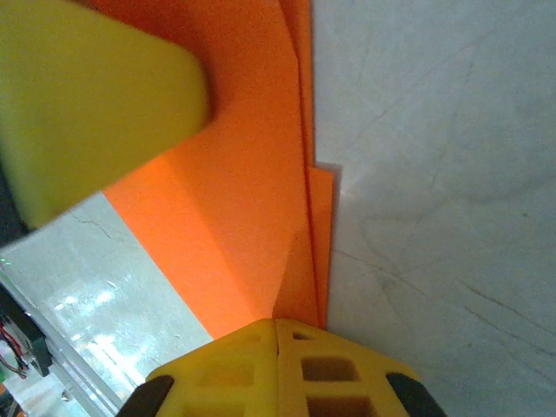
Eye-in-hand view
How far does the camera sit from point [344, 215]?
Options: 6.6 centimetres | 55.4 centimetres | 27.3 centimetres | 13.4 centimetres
6.6 centimetres
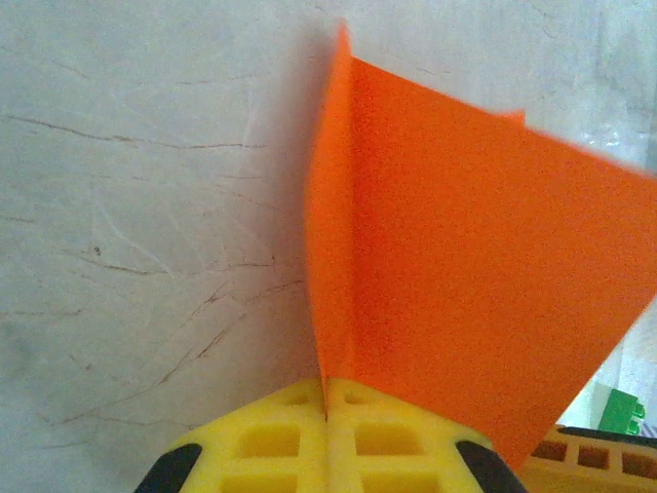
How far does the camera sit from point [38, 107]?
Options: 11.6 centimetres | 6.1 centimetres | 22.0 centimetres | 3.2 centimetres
6.1 centimetres
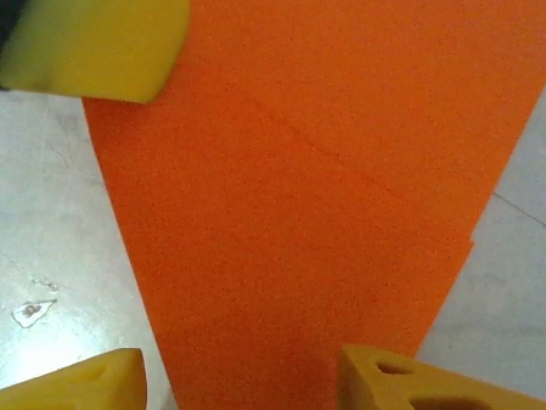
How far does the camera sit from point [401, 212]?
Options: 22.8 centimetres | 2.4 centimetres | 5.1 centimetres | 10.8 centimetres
10.8 centimetres
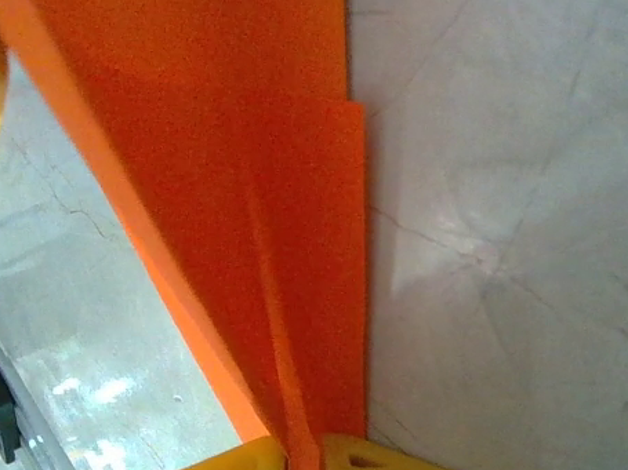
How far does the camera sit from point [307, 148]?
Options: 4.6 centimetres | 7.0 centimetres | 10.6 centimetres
7.0 centimetres
